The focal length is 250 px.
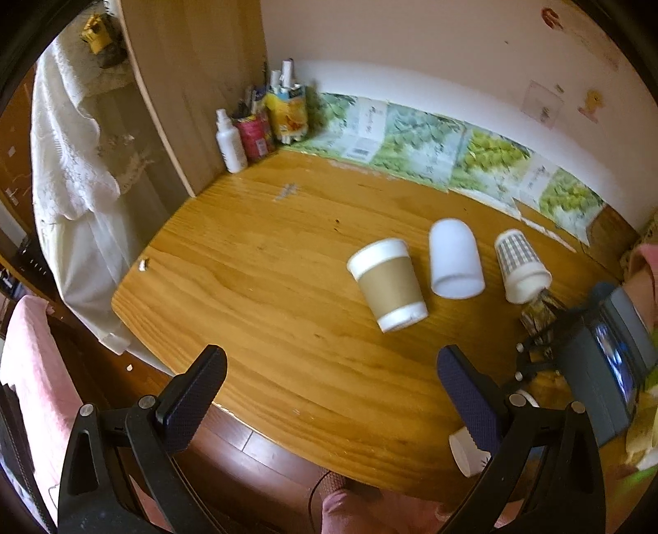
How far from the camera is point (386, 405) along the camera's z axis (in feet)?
0.765

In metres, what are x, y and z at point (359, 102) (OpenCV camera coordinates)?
(0.061, -0.349, 0.421)

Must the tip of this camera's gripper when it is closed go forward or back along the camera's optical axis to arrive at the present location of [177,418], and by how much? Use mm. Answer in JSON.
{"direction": "back", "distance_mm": 67}

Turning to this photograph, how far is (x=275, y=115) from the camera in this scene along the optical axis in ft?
1.370

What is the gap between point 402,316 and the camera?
0.231 metres

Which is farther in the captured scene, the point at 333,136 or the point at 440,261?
the point at 333,136

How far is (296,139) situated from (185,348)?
446mm

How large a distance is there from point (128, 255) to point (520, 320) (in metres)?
0.683

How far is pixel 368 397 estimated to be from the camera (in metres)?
0.239

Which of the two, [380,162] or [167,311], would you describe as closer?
[167,311]

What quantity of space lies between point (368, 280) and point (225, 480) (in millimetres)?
1071

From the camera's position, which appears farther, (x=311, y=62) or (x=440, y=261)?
(x=311, y=62)

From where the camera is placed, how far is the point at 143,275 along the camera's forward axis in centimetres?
33.2

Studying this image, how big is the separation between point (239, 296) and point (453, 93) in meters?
0.482

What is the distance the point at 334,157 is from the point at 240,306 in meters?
0.330

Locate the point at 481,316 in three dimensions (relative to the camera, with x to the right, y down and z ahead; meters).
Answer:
(0.192, 0.053, 0.275)

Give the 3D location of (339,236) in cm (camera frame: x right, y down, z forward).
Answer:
(1.3, -5.3, 34.7)

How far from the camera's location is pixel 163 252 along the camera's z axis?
354 mm

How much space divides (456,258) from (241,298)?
10.31 inches

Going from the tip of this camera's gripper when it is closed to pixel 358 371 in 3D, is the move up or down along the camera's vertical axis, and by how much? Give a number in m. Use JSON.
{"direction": "down", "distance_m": 0.068}

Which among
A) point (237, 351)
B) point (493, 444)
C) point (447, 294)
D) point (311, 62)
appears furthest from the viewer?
point (311, 62)

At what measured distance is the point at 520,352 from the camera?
0.181 metres

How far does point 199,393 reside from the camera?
8.0 cm

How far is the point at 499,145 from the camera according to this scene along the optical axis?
352 millimetres

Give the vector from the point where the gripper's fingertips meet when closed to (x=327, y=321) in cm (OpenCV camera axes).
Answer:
(-0.2, 1.8, 15.5)

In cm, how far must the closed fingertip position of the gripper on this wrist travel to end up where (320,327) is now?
15.3

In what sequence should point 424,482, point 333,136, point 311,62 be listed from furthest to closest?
point 333,136, point 311,62, point 424,482
